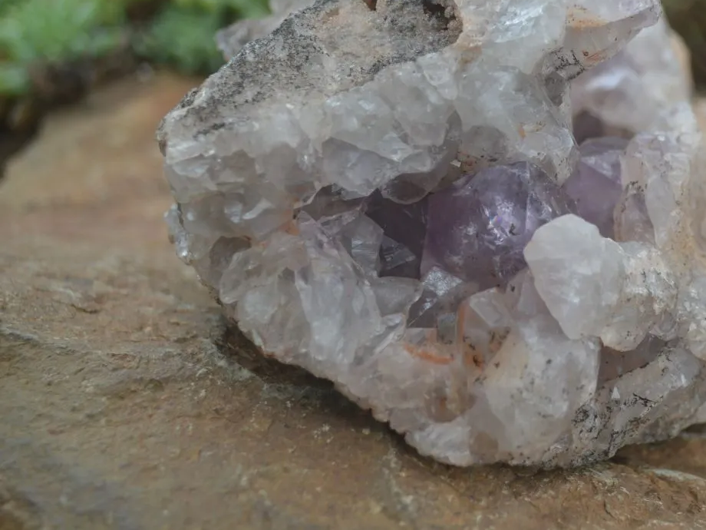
[request] Tell me how far it is between the purple amethyst crystal at (x=490, y=222) and the mineral specimen at (x=493, y=193). (in mm)
[reply] 4 mm
[request] I'm checking: the mineral specimen further than 80 mm from the camera? Yes or no?
[reply] yes
[request] Check whether the distance from the camera to the purple amethyst crystal at (x=490, y=222) is below 320 mm. Yes or no?
[reply] yes
[request] Estimate how far from the lens the spot at pixel (x=354, y=208) is. (in mm)
[reply] 191 mm
[request] For this image, determine the depth of the spot at pixel (x=399, y=385). (in mm)
[reply] 183 mm
[request] Depth of the spot at pixel (x=641, y=185) from the viewer? (in mm)
[reply] 196 mm
[request] Judging from the image, how far is the spot at pixel (x=641, y=185) from the spot at pixel (x=208, y=99)? (in mm)
[reply] 66 mm
[request] Quick one: depth of the spot at pixel (x=208, y=99)? (in mm)
[reply] 178 mm
